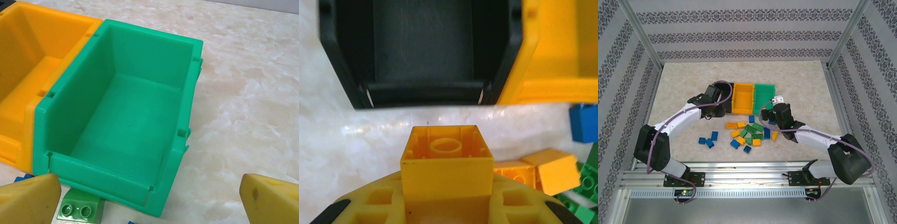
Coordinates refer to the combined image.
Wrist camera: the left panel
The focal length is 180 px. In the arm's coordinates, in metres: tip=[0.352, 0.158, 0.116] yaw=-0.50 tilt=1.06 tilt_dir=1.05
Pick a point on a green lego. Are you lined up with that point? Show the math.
Green lego: at (80, 210)
Going straight down, the gripper lands at: (148, 205)
Error right in the image ≈ -0.058 m
Error up in the image ≈ -0.003 m
Image right, in the arm's axes = (cos(yaw), sin(yaw)) = (cos(-0.50), sin(-0.50)) = (0.878, -0.479)
Image up, in the arm's axes = (-sin(yaw), cos(yaw)) = (0.479, 0.878)
Move = error right · image right + error up · image up = -0.058 · (0.878, -0.479) + (-0.003) · (0.479, 0.878) = (-0.052, 0.025) m
New position = tip + move = (0.352, 0.158) + (-0.052, 0.025) = (0.300, 0.183) m
Length of the move = √((-0.052)² + 0.025²) = 0.058 m
Lined up (within 0.02 m)? 0.058 ≥ 0.02, so no
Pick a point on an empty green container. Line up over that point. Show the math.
Empty green container: at (131, 116)
Going straight down, the gripper lands at: (148, 205)
Error right in the image ≈ -0.021 m
Error up in the image ≈ 0.108 m
Image right, in the arm's axes = (cos(yaw), sin(yaw)) = (cos(-0.50), sin(-0.50)) = (0.878, -0.479)
Image up, in the arm's axes = (-sin(yaw), cos(yaw)) = (0.479, 0.878)
Move = error right · image right + error up · image up = -0.021 · (0.878, -0.479) + 0.108 · (0.479, 0.878) = (0.033, 0.105) m
New position = tip + move = (0.352, 0.158) + (0.033, 0.105) = (0.385, 0.263) m
Length of the move = √(0.033² + 0.105²) = 0.110 m
Lined up to begin with (within 0.02 m)? 0.110 ≥ 0.02, so no
